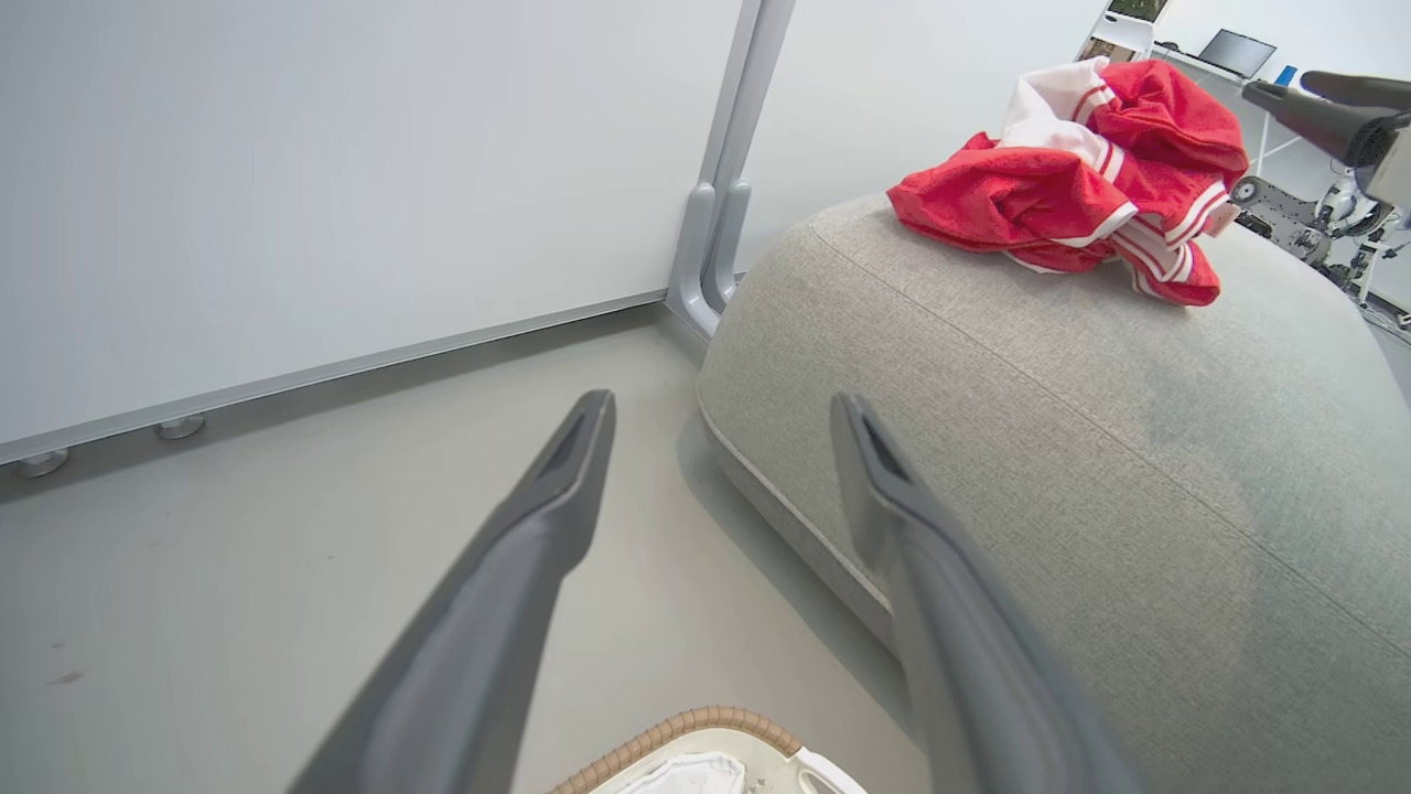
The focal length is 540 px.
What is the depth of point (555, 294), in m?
0.663
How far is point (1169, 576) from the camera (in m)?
0.303
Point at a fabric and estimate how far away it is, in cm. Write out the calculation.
Position in the image: (1105, 174)
Edges: (1047, 272), (1095, 59)
Apparent size = √((1095 − 1047)² + (272 − 59)²) = 218 px
Real size ≈ 15.4 cm
Distance from the camera = focal length × real size / apparent size = 540 × 15.4 / 218 = 38.1 cm
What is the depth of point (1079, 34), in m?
1.122
